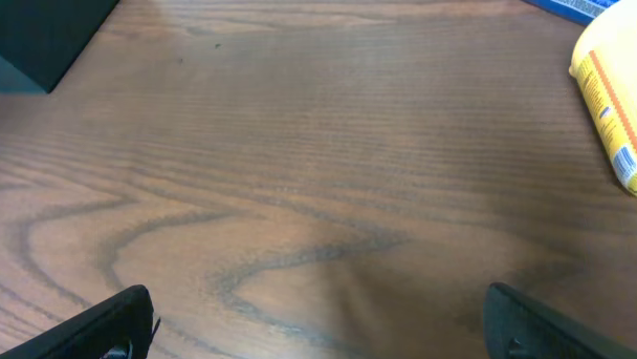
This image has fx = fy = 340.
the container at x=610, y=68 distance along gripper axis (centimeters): 10.0
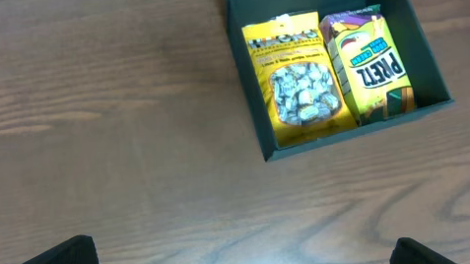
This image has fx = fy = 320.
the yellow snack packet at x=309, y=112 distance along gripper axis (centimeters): 28.0
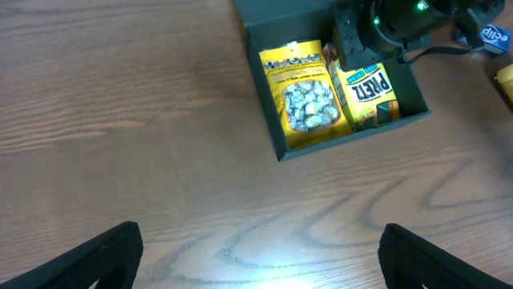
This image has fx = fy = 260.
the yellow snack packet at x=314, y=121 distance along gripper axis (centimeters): 27.9
